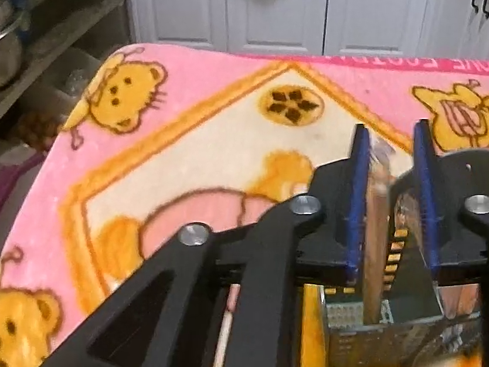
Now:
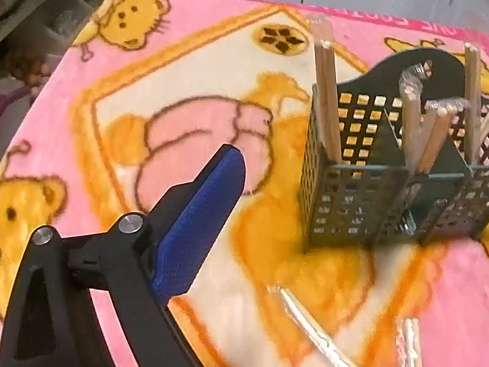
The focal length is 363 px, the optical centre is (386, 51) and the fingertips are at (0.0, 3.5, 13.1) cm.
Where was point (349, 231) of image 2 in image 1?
[377, 360]
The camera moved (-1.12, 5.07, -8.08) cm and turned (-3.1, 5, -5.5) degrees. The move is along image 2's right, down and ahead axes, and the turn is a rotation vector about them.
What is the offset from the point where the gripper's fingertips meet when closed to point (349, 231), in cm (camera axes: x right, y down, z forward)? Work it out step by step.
Same point in image 1: (377, 360)
Lens distortion: too large to triangulate
Depth ≈ 26.8 cm
Right of the camera ≈ -3.0 cm
Down from the camera ≈ 14.7 cm
From the fingertips = (right, down, depth) - fingertips = (-3.0, 14.7, 26.8) - (0.0, 3.5, 13.1) = (-3.0, 11.2, 13.7) cm
Between the fingers? no
